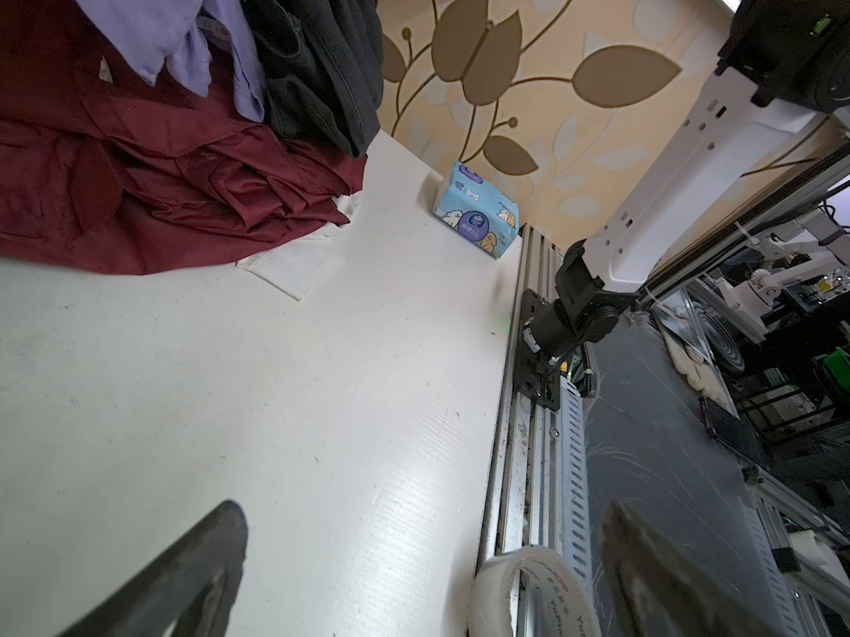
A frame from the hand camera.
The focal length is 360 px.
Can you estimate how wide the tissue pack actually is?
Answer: around 3.6 inches
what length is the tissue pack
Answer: around 5.4 inches
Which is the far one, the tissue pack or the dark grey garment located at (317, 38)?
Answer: the tissue pack
